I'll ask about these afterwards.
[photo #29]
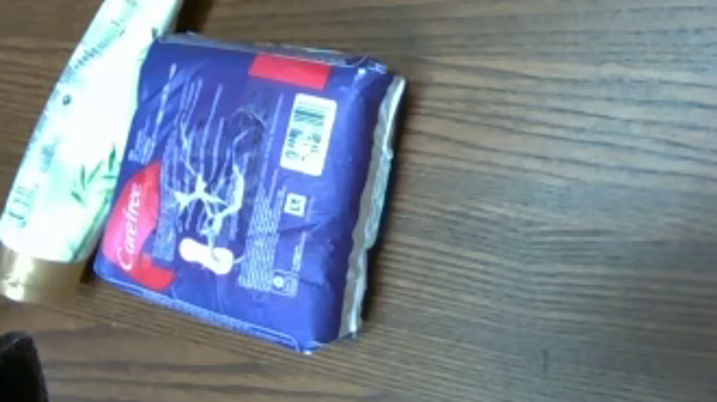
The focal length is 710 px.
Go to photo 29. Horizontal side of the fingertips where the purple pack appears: left
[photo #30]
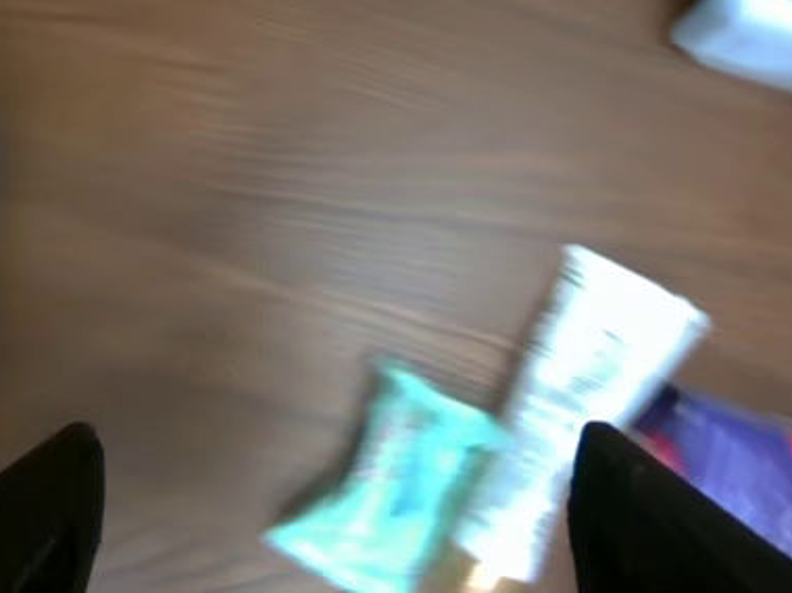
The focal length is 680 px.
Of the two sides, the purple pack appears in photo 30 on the right.
